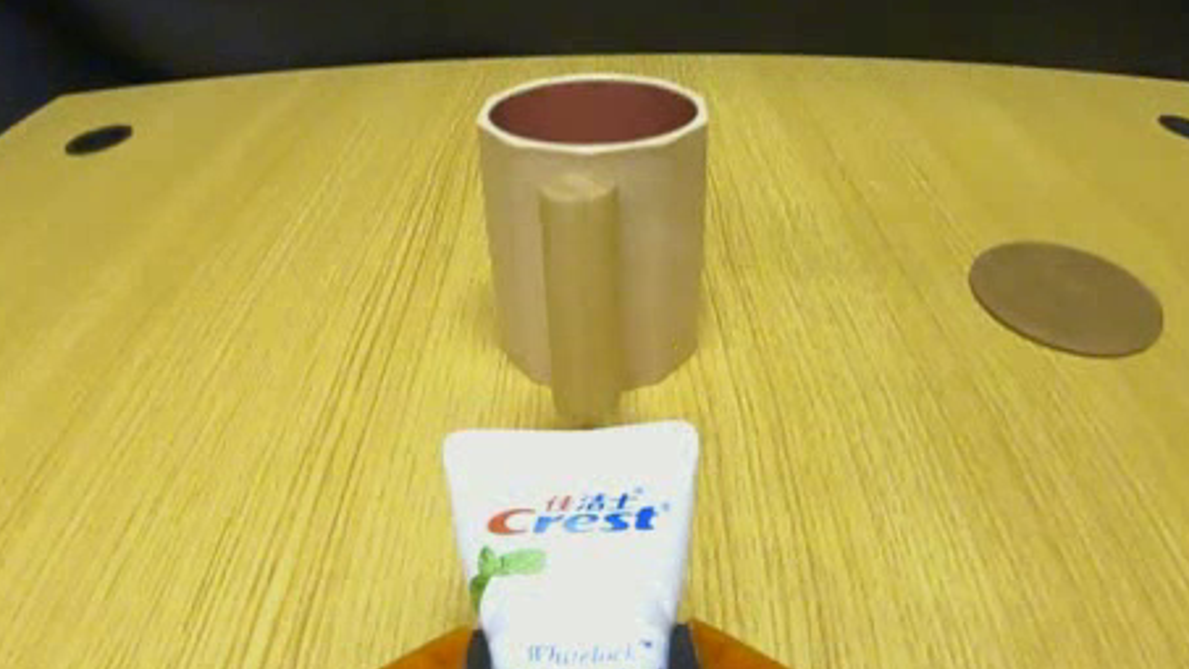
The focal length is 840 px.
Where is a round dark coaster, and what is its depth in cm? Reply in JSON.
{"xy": [1066, 295], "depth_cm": 30.5}
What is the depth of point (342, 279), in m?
0.339
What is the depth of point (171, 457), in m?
0.247
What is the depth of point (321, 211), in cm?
39.3
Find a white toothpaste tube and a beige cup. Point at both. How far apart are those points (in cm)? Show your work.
White toothpaste tube: at (563, 491), depth ≈ 15.1 cm
Beige cup: at (563, 276), depth ≈ 21.8 cm
Offset across the image ≈ 4.8 cm
Depth offset = 21.8 − 15.1 = 6.7 cm
Straight-line distance = √(offset across the image² + depth offset²) = √(4.8² + 6.7²) = 8.2 cm
